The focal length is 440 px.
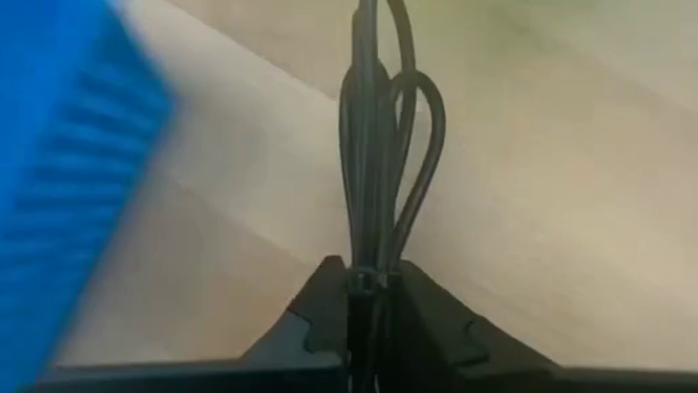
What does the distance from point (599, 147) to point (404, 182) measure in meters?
0.056

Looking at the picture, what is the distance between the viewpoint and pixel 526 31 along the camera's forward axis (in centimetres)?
13.0

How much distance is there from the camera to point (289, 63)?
13.6 cm

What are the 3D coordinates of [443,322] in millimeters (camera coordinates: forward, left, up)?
(72, -15, -21)

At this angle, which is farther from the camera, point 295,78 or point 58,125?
point 295,78

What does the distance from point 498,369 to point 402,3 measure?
0.111m

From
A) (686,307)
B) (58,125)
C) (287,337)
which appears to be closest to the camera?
(287,337)

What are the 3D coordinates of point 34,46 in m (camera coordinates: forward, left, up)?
(0.079, 0.058, 0.028)

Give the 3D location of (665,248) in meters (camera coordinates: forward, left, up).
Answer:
(0.123, -0.088, -0.015)

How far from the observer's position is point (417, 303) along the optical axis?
78 millimetres

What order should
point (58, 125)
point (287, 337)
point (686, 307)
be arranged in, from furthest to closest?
1. point (686, 307)
2. point (58, 125)
3. point (287, 337)

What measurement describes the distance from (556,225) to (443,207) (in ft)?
0.106

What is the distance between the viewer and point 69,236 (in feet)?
0.361

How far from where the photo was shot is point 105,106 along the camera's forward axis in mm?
98

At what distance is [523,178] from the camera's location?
0.419 ft

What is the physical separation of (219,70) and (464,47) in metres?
0.075

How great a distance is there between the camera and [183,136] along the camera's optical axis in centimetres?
13.7

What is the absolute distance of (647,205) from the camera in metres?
0.124

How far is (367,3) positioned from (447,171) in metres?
0.056

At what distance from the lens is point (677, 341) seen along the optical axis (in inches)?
4.79

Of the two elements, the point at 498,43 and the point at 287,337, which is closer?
the point at 287,337

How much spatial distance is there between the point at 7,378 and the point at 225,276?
0.207 ft
